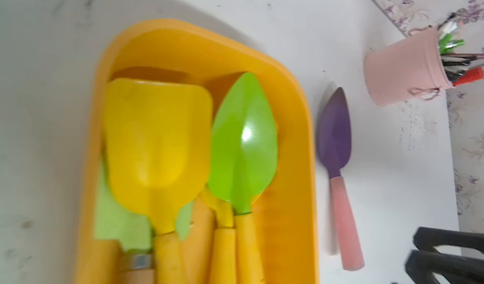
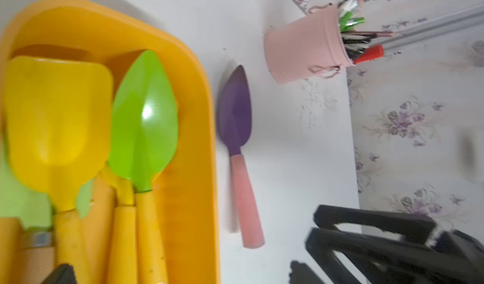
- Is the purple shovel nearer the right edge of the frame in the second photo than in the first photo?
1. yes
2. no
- 2
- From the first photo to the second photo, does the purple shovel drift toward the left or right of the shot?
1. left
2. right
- 1
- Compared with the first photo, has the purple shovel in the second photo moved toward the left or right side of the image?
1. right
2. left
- 2
